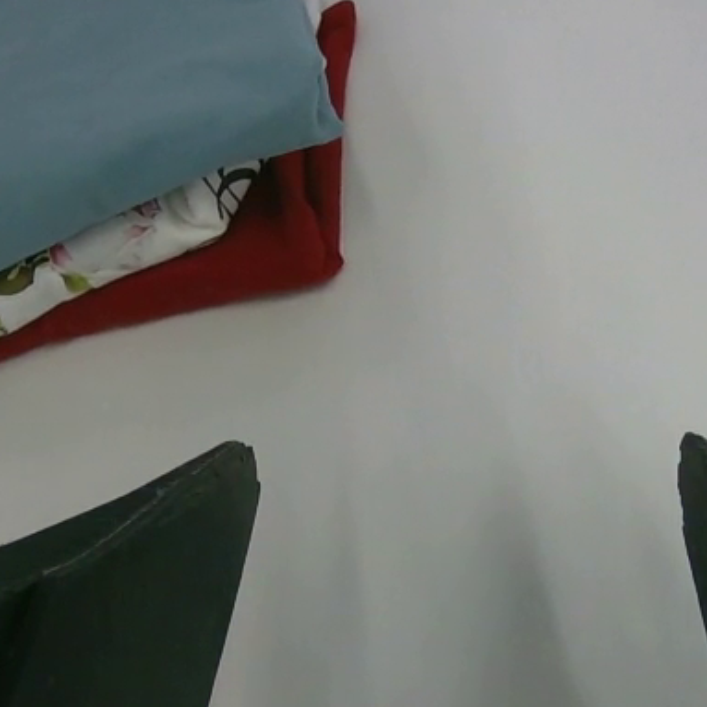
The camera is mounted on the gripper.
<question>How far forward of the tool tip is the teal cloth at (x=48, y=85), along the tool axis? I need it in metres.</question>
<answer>0.184 metres</answer>
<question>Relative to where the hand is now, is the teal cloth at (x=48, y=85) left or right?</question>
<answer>Left</answer>
